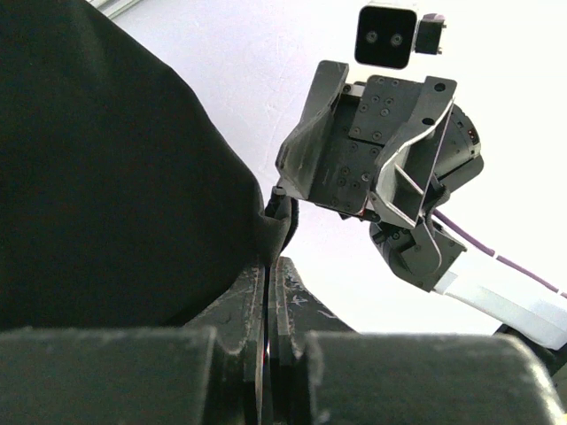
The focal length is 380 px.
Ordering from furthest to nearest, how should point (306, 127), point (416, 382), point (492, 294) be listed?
1. point (492, 294)
2. point (306, 127)
3. point (416, 382)

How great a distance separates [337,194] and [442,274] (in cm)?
16.9

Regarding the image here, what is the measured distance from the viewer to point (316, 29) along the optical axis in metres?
0.61

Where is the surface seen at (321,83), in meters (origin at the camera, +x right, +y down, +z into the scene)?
(0.025, -0.086, 0.255)

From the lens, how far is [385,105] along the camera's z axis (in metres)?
0.26

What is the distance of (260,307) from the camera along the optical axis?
95 millimetres

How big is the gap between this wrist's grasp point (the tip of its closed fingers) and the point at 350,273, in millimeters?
641

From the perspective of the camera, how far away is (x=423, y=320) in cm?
81.9

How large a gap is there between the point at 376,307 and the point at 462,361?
2.668 feet

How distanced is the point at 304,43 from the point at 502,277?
45.0cm

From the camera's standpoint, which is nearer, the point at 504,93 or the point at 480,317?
the point at 504,93

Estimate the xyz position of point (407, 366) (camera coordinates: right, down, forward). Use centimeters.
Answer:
(1.0, 1.3, 3.1)

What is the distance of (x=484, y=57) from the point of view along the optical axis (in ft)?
2.07

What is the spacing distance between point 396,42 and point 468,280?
232mm

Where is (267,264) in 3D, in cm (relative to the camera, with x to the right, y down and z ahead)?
(-0.6, 1.7, 12.8)

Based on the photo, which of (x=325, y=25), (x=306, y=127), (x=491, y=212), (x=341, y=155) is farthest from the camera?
(x=491, y=212)

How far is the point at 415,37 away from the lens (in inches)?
10.82

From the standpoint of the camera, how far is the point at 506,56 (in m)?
0.63

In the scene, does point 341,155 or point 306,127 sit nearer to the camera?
point 306,127

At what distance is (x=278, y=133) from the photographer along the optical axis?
664 mm

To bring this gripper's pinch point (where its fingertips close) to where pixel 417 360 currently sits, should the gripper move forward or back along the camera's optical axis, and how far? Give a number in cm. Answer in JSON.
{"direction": "back", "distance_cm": 11.7}

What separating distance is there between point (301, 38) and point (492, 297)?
0.47 meters

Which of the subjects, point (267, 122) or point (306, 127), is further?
point (267, 122)

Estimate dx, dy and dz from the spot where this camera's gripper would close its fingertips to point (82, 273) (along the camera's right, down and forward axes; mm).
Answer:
(-84, 6, 17)

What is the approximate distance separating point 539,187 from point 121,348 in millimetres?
846

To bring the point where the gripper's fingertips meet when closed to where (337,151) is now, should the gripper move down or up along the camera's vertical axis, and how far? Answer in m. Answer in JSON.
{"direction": "up", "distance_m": 0.062}

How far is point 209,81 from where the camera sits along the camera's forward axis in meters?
0.62
